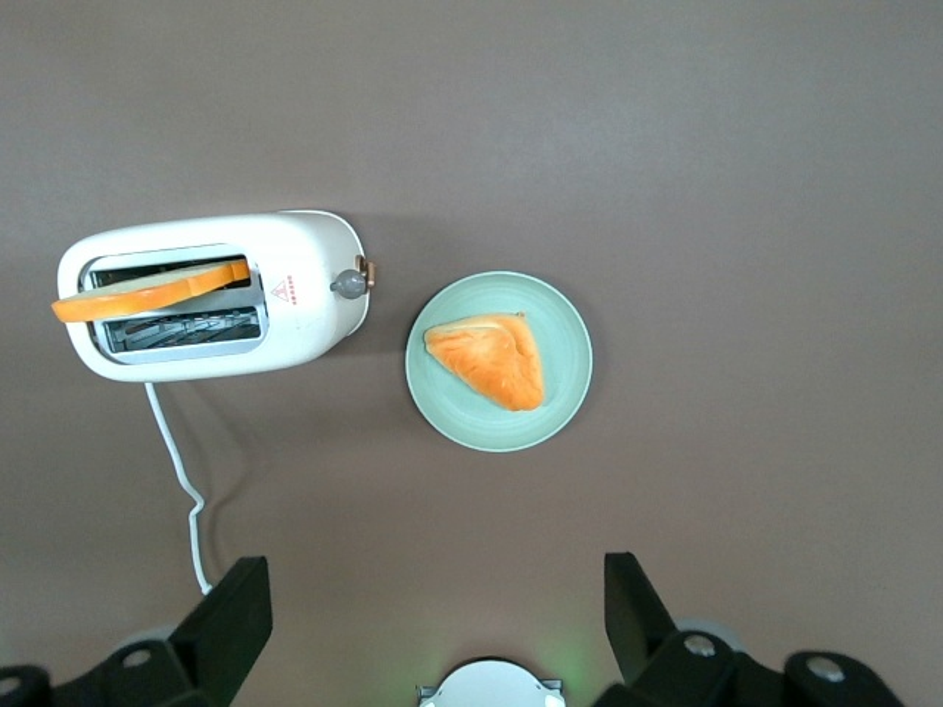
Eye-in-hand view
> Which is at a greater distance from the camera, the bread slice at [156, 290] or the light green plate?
the light green plate
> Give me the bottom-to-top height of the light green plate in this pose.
17 mm
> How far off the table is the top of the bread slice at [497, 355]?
48 mm
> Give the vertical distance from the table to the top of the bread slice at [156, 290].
240 mm
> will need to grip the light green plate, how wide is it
200 mm
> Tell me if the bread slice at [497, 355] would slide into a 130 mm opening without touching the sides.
yep
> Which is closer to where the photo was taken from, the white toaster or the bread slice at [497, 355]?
the white toaster
